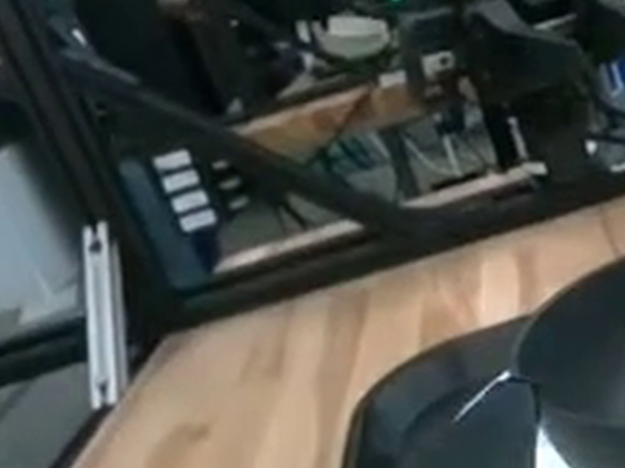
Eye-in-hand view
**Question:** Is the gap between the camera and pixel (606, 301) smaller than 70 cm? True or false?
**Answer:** true

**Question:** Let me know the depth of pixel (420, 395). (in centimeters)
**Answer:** I'd say 51.1 cm.

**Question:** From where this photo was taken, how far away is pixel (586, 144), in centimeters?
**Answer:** Looks like 72.2 cm.

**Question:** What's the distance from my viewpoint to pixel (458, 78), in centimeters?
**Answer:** About 58.5 cm.

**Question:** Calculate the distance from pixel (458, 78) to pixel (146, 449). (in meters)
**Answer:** About 0.306 m.

